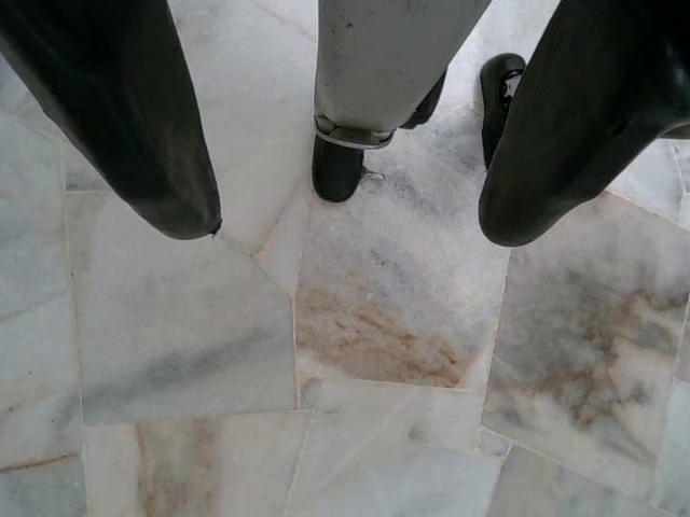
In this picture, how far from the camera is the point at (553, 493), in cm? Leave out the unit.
69.3
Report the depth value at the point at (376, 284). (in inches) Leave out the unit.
25.8
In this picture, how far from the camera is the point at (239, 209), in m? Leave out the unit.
0.642
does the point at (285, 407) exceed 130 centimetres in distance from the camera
no
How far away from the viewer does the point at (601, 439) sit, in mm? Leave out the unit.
694
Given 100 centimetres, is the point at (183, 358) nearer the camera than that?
yes
